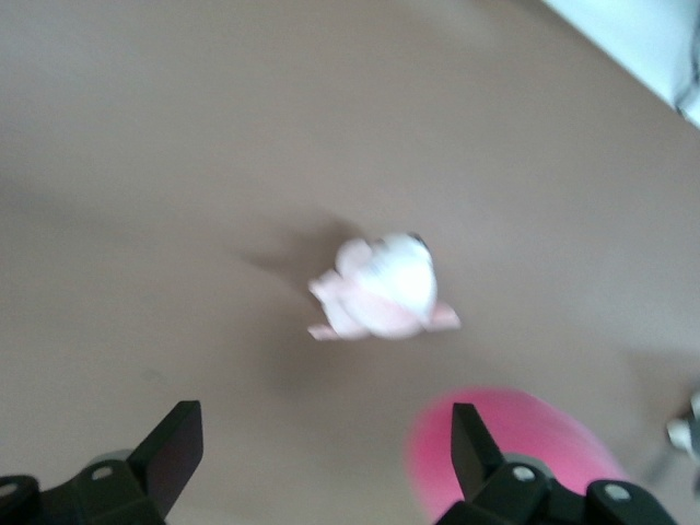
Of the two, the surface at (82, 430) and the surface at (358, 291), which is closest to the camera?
surface at (358, 291)
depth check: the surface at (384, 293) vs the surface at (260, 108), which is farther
surface at (260, 108)
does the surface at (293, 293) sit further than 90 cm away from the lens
No
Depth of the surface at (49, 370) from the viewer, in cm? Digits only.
51.0
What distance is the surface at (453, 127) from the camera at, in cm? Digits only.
56.9
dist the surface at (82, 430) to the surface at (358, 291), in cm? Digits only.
41.0
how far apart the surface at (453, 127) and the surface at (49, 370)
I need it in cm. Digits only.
59.6
